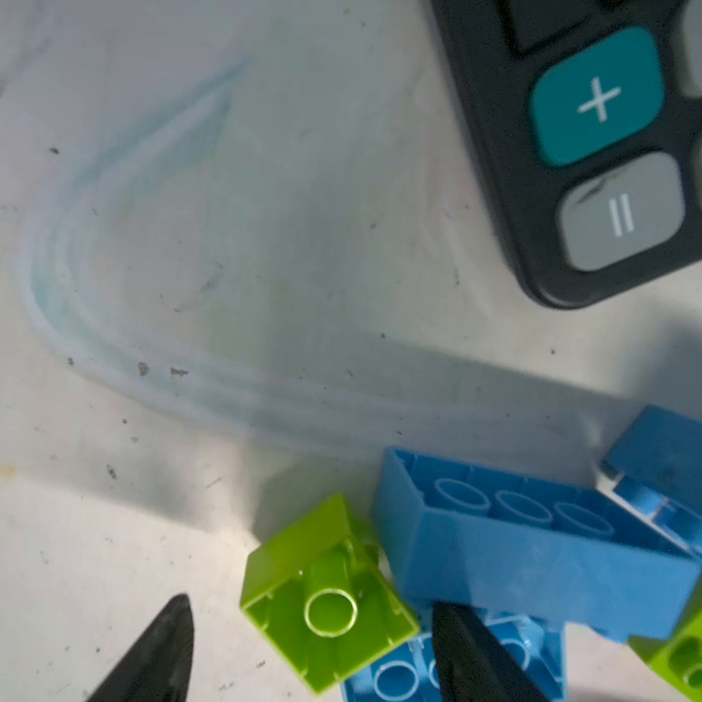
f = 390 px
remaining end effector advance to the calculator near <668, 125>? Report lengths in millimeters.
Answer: 27 mm
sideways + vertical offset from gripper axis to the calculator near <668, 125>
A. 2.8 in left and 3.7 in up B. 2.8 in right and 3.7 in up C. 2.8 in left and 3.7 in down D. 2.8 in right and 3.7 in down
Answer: B. 2.8 in right and 3.7 in up
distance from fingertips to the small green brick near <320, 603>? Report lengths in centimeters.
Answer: 0.3 cm
